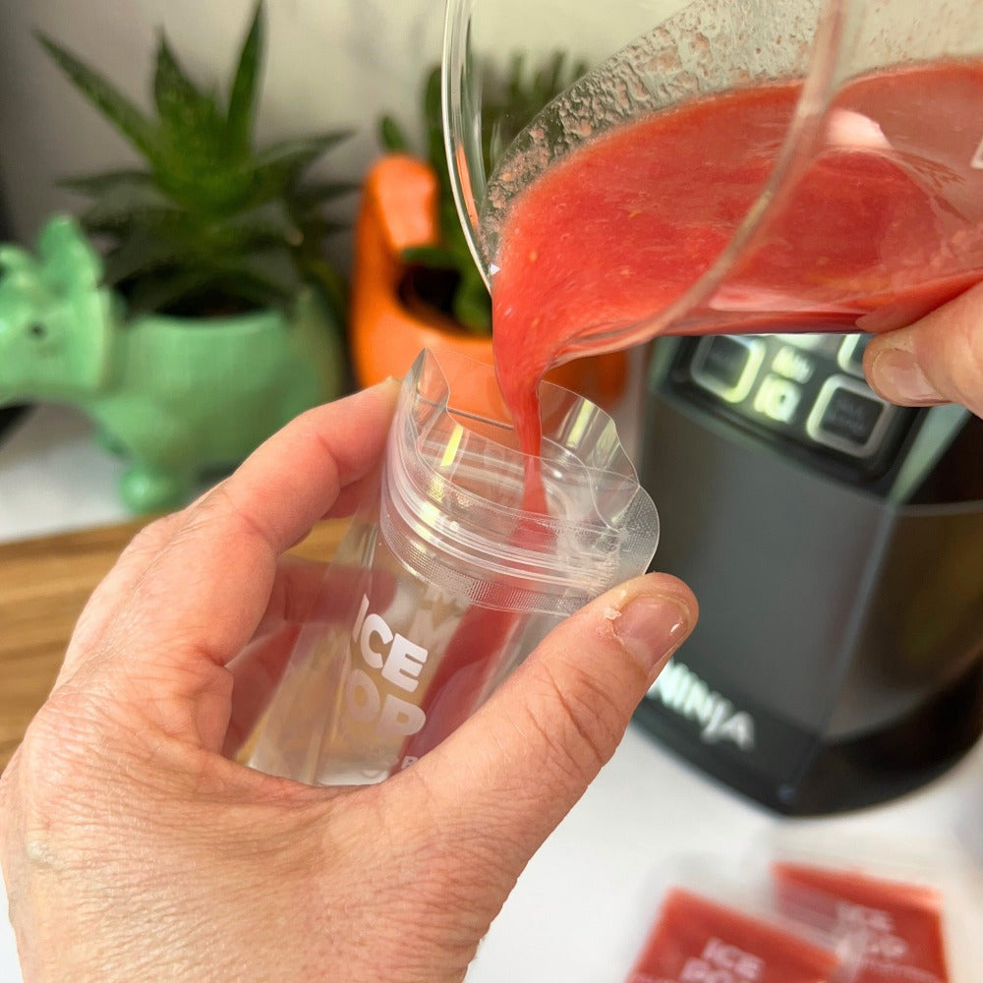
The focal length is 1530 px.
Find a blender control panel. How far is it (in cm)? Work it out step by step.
Position in the image: (796, 394)
Endpoints: (680, 349), (902, 433)
Size in the image = sqrt((902 - 680)**2 + (433 - 349)**2) = 237 px
True size ~ 9.0 cm
Distance = focal length * true size / size in the image = 1530 * 9.0 / 237 = 58.1 cm
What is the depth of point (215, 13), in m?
0.82
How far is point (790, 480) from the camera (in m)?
0.59
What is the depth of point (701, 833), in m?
0.66
